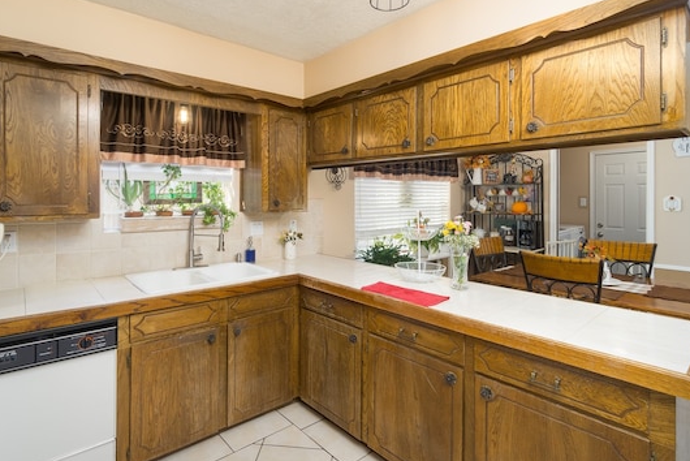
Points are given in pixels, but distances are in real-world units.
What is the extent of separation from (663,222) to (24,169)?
18.3ft

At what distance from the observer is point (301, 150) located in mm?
3000

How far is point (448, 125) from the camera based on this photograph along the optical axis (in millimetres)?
2086

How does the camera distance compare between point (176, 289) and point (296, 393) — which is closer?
point (176, 289)

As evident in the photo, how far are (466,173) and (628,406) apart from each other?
4.49 m

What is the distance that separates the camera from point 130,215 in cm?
244

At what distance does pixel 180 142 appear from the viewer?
8.40ft

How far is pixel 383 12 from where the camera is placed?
2.32 m

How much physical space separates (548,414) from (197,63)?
2855mm

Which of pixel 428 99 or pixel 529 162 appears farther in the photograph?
pixel 529 162

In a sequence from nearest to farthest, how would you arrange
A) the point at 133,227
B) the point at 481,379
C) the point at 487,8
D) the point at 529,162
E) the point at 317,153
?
the point at 481,379 → the point at 487,8 → the point at 133,227 → the point at 317,153 → the point at 529,162

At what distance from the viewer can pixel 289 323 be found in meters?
2.56

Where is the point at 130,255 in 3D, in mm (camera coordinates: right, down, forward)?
(-1465, 171, 2432)

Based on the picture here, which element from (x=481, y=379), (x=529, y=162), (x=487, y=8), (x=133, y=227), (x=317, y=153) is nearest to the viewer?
(x=481, y=379)

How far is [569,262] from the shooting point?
2.22m

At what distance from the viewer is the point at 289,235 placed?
315 cm

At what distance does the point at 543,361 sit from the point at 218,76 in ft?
8.75

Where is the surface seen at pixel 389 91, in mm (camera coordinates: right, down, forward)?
(286, -904, 2393)

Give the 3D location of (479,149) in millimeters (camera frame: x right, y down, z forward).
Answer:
(711, -435, 1993)

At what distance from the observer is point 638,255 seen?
10.6ft

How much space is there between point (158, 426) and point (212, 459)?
14.6 inches

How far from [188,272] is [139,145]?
94 cm

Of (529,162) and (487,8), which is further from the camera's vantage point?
(529,162)
